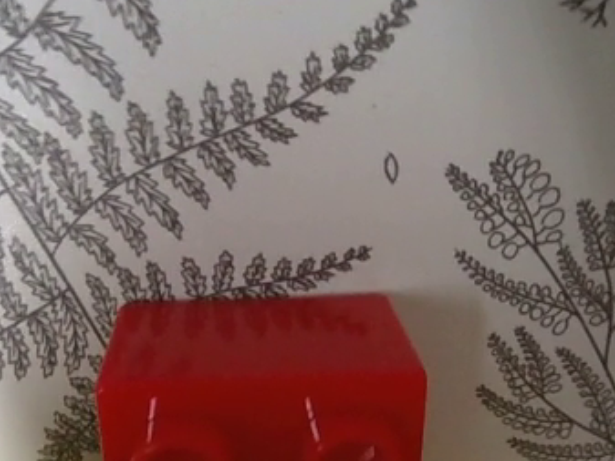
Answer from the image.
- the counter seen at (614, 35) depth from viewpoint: 7.9 cm
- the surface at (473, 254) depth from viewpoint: 8.5 cm
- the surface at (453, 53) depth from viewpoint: 7.7 cm
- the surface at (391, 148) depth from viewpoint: 8.0 cm
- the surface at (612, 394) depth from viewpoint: 9.3 cm
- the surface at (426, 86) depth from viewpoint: 7.8 cm
